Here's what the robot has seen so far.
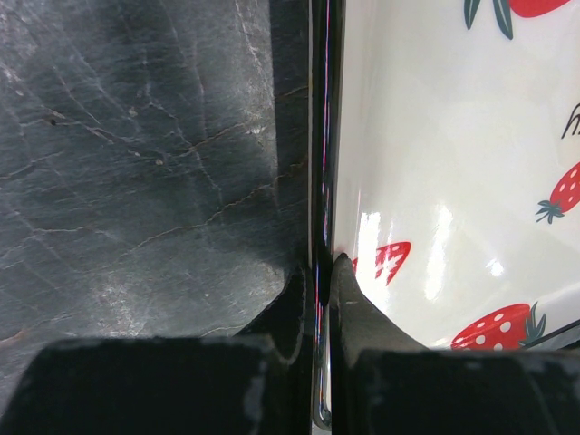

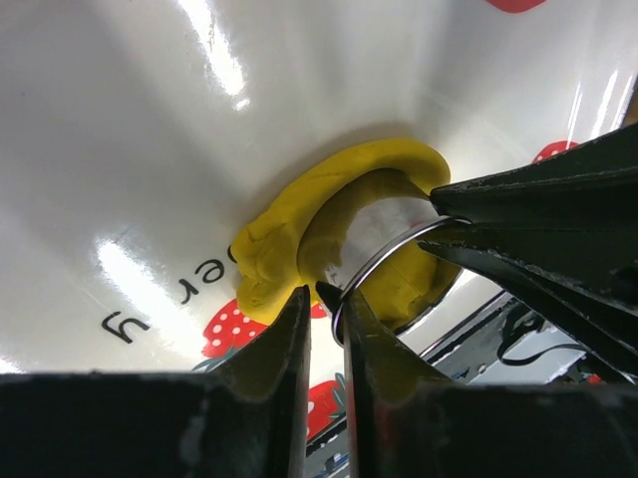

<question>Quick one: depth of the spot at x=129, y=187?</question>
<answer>10.7 cm.</answer>
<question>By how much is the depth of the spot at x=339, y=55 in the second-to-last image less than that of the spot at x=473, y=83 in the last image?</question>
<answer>3.9 cm.</answer>
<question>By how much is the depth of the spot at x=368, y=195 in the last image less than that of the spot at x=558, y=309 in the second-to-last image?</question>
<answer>12.8 cm.</answer>
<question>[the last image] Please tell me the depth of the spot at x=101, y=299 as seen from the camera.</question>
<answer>12.5 cm.</answer>
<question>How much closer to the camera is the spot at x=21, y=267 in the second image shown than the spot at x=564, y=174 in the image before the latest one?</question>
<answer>7.2 cm.</answer>
